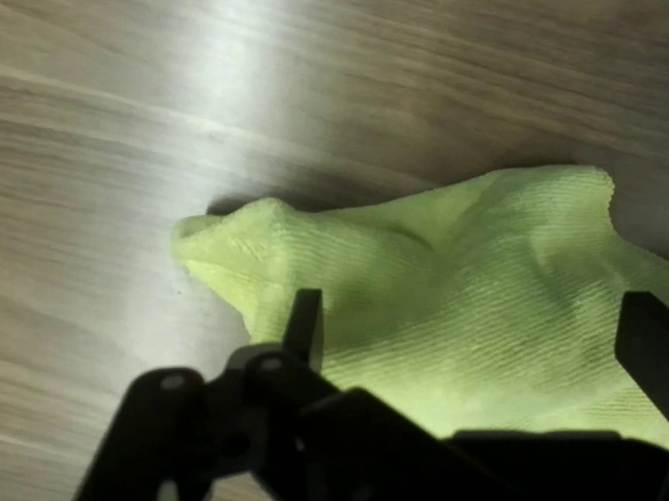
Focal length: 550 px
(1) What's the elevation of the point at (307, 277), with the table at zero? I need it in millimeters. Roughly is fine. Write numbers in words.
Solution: Sixty-two millimetres.
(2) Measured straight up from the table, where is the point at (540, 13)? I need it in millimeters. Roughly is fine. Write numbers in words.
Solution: Zero millimetres.
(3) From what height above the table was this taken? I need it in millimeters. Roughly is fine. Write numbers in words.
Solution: Two hundred thirty-four millimetres.
